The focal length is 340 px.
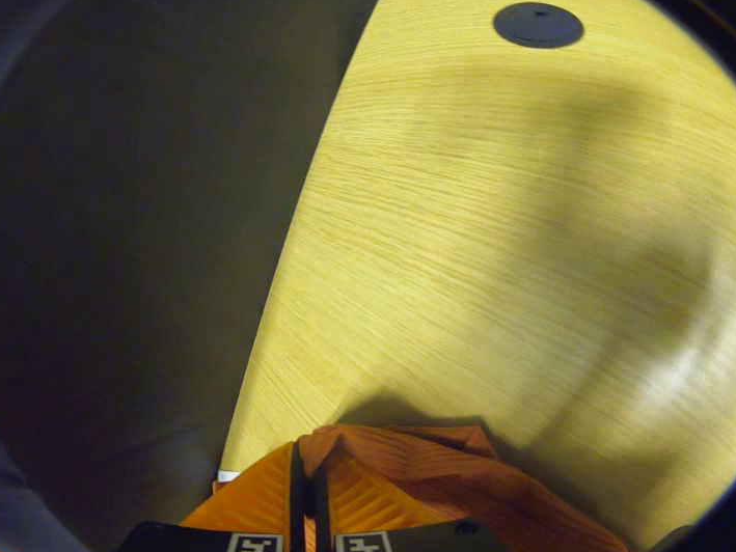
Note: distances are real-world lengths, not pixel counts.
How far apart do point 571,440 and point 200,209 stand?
23.1 cm

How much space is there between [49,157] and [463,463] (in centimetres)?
23.0

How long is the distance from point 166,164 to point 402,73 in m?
0.166

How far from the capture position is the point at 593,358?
0.355 ft

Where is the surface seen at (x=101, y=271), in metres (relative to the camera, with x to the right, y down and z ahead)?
(-0.133, -0.005, 0.129)

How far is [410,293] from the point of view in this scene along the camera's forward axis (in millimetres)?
173

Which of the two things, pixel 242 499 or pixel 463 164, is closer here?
pixel 242 499

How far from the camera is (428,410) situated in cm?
15.4

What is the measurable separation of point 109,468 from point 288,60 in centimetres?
36.3

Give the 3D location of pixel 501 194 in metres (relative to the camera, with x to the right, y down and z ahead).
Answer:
(0.064, -0.043, 0.144)

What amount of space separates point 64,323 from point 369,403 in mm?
176

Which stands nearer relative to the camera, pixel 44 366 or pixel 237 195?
pixel 44 366

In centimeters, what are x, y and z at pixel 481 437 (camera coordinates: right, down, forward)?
(5.1, 7.5, 12.0)

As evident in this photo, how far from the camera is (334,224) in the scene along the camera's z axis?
218mm

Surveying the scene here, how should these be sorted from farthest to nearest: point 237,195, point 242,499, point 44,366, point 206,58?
1. point 237,195
2. point 206,58
3. point 44,366
4. point 242,499

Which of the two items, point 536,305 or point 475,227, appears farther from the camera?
point 475,227

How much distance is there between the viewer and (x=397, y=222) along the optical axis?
0.604 feet

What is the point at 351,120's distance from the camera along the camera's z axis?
0.219 meters

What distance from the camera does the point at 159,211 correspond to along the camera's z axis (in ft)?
0.492

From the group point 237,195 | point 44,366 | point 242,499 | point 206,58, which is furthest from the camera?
point 237,195

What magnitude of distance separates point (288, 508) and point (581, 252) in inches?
5.86

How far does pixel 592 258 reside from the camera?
0.114 meters

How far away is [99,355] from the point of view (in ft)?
0.453
